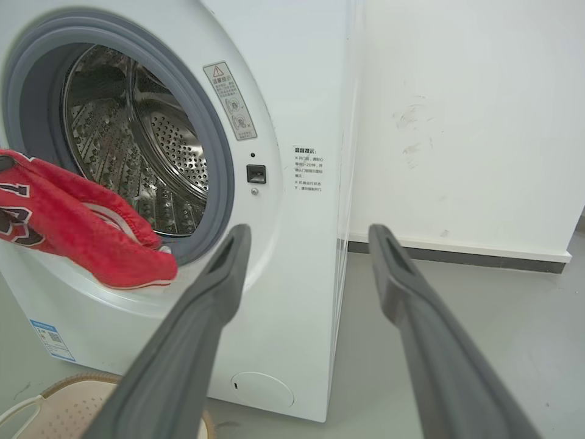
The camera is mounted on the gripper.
If you measured straight from the white washer at (x=295, y=91) to the red jersey at (x=76, y=226) with a ruler, what would you get? Answer in a sentence.
Answer:
In the real scene, the white washer at (x=295, y=91) and the red jersey at (x=76, y=226) are separated by 24.7 centimeters, point to point.
If you measured straight from the steel drum at (x=148, y=153) to the basket at (x=64, y=410) with a ruler, what would you get? Answer in a sentence.
Answer:
In the real scene, the steel drum at (x=148, y=153) and the basket at (x=64, y=410) are separated by 58.7 centimeters, point to point.
If you measured straight from point (x=449, y=55) to point (x=332, y=77) with a ruler, what would you get? Answer in a sentence.
Answer:
In the real scene, point (x=449, y=55) and point (x=332, y=77) are separated by 63.6 centimeters, point to point.
If you measured straight from point (x=359, y=202) to point (x=19, y=16) with a ruler, what would you get? Answer in a sentence.
Answer:
In the real scene, point (x=359, y=202) and point (x=19, y=16) are separated by 82.5 centimeters, point to point.
